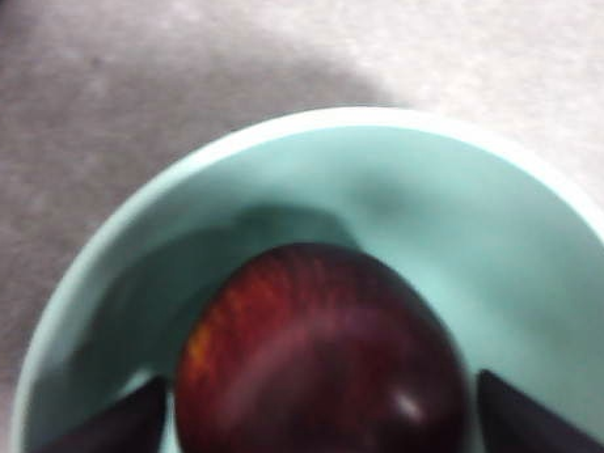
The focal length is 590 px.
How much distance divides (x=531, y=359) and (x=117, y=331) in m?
0.095

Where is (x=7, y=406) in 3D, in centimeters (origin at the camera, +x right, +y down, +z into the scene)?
(-7.6, 4.7, 15.6)

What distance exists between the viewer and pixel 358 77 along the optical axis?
16.2 cm

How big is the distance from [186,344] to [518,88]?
0.115 m

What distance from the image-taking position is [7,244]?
155 millimetres

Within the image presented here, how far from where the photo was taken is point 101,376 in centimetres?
12.3

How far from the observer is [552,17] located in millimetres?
166

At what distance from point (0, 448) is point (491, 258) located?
13.4cm

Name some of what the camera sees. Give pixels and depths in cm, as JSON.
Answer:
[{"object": "plum", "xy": [321, 390], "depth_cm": 9.6}]

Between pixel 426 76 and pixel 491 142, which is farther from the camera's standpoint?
pixel 426 76

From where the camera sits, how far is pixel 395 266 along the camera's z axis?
6.39 inches

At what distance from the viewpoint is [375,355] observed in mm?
98

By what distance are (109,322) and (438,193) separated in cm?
7.3

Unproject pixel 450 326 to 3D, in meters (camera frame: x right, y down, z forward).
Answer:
(0.040, 0.027, 0.161)

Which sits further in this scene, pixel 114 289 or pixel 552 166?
pixel 552 166

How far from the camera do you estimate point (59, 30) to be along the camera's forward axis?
0.155 metres

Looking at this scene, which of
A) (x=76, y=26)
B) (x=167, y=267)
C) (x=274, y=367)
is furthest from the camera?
(x=76, y=26)

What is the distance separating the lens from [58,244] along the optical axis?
0.513 ft
